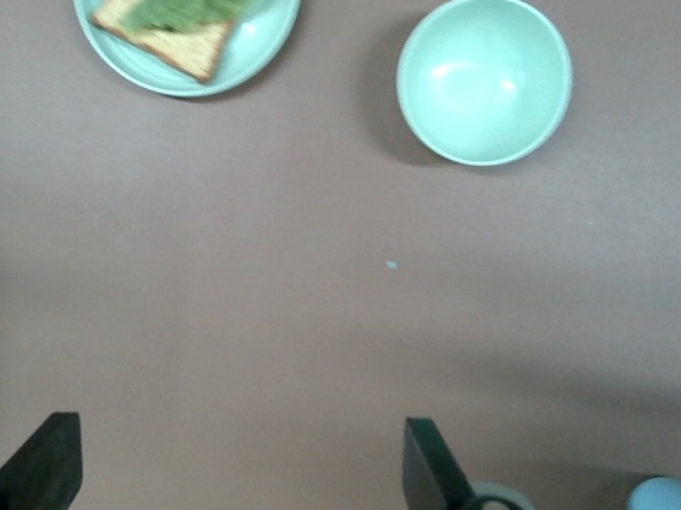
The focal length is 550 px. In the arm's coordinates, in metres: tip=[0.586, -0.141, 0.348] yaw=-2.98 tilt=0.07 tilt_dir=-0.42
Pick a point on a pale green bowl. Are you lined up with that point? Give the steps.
Pale green bowl: at (486, 64)
Going straight down, the gripper lands at: (288, 286)
Offset right in the image ~ 0.178 m
Offset up in the image ~ 0.195 m
Image right, in the arm's axes = (cos(yaw), sin(yaw)) = (cos(-2.98), sin(-2.98)) = (-0.987, -0.161)
Image up, in the arm's axes = (-sin(yaw), cos(yaw)) = (0.161, -0.987)
Move = offset right * image right + offset up * image up = 0.178 * (-0.987, -0.161) + 0.195 * (0.161, -0.987) = (-0.144, -0.221) m
Goal = tip + move = (0.586, -0.141) + (-0.144, -0.221) = (0.442, -0.362) m
Length of the move = sqrt((-0.144)**2 + (-0.221)**2) = 0.264 m
Lined up (within 0.02 m)? 0.264 >= 0.02, so no
